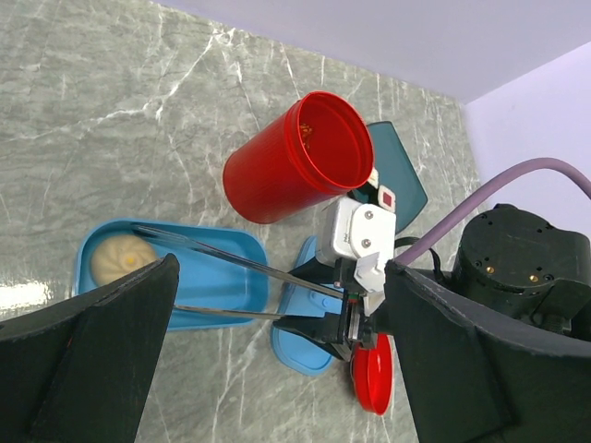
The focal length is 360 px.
Find: distance between gripper tips and the small red lid near 380,376. Tell me briefly.
Answer:
About 44.0 cm from the small red lid near 380,376.
Does aligning the hand with the beige ball near 122,254 involve moving right? Yes or no?
Answer:
No.
Measure how far the red cup near 286,171 is from the gripper's fingertips. Tell me briefly.
Answer:
Distance is 21.9 cm.
Distance from the jaw tips to the beige ball near 122,254 along the approach axis? Tell me briefly.
Answer:
Something like 10.3 cm.
